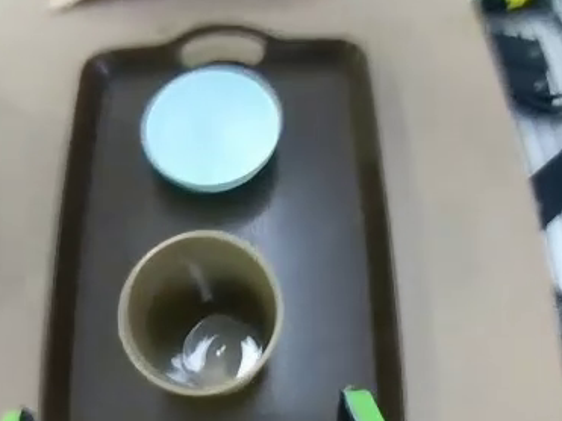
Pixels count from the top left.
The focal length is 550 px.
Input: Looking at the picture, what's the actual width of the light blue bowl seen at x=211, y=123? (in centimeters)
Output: 11.8 centimeters
